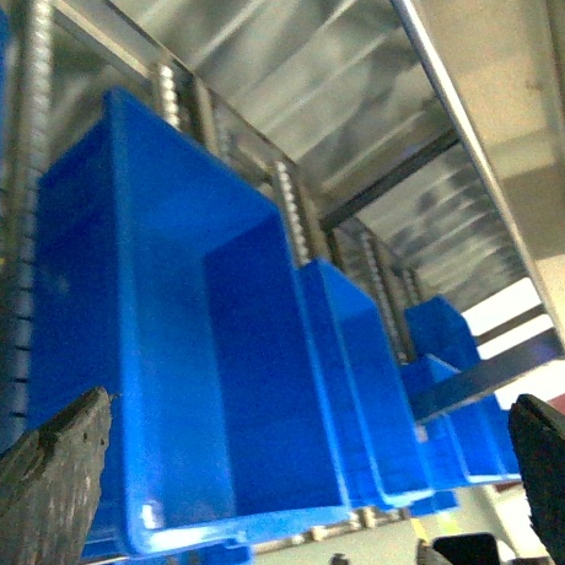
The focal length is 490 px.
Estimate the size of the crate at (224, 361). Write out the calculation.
Physical size: about 43.8 cm
Opposite edges: (105, 111), (210, 541)
Size in pixels = sqrt((210 - 105)^2 + (541 - 111)^2) = 443 px
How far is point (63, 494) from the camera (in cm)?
7.8
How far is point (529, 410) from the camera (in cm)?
9.5
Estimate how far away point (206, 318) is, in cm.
80.8
